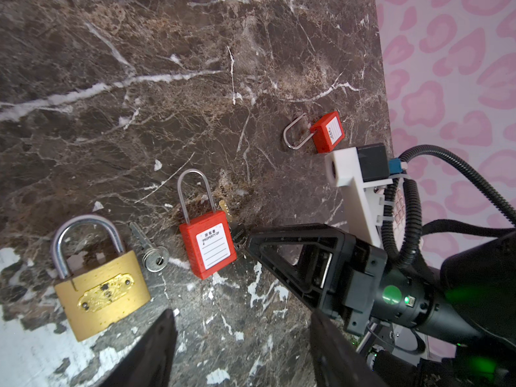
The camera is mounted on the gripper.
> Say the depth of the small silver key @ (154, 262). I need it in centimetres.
about 18.0 cm
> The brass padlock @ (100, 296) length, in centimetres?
about 7.1 cm
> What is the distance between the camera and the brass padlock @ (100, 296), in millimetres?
about 144 mm
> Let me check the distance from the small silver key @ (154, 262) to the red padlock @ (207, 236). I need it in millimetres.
about 46 mm
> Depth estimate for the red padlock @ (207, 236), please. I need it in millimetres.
about 188 mm
